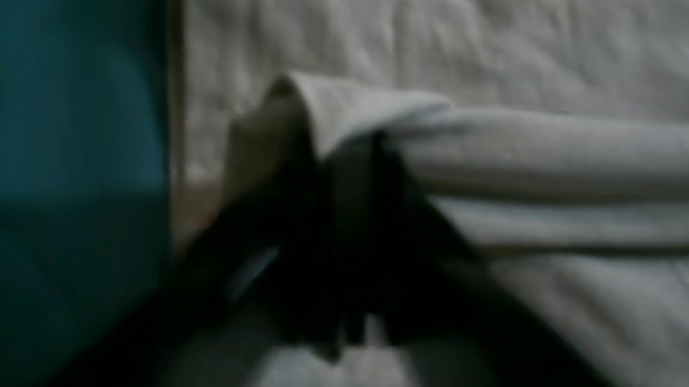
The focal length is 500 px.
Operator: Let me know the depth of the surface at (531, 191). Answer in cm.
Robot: 14.8 cm, roughly.
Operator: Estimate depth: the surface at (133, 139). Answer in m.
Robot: That's 0.144 m.
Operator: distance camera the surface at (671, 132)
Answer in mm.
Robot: 161 mm or so.
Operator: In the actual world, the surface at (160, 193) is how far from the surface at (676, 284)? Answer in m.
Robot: approx 0.159 m
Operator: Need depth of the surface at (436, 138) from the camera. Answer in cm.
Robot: Approximately 14.0 cm.
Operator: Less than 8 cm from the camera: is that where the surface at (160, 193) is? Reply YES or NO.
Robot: NO
